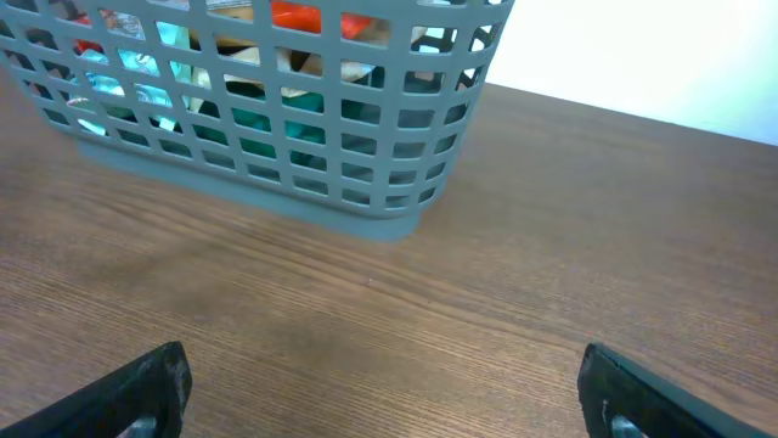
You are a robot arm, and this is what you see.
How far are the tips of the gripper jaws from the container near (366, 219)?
Approximately 205 millimeters.
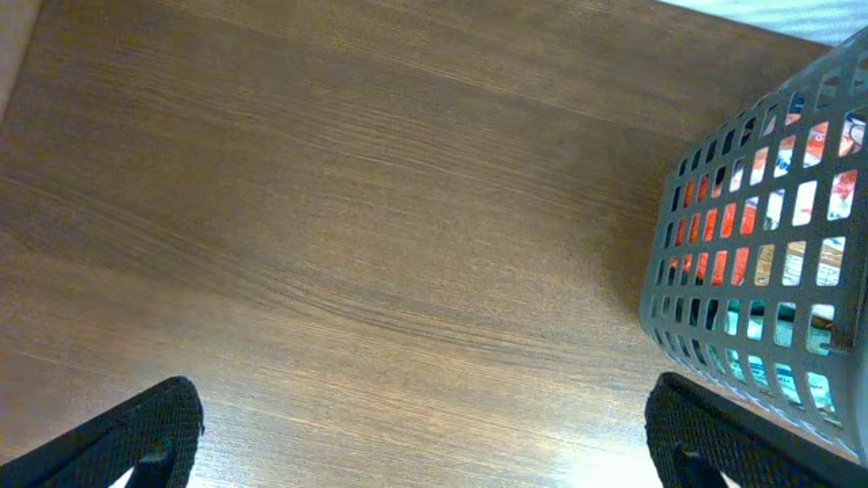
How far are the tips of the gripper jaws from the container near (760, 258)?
Approximately 267 millimeters.
